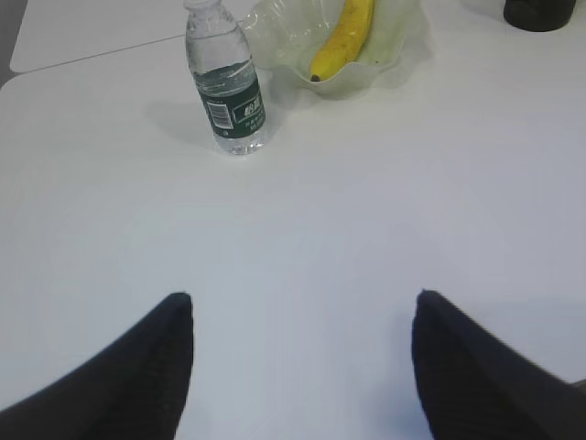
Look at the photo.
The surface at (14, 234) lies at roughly 45 centimetres from the camera.
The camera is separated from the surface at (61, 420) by 7 centimetres.
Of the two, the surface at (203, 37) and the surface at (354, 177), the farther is the surface at (354, 177).
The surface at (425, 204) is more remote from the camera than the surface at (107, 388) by 34 centimetres.
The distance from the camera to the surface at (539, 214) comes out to 39 centimetres.
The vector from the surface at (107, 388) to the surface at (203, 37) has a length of 35 centimetres.
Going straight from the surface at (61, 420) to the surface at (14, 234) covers 46 centimetres.
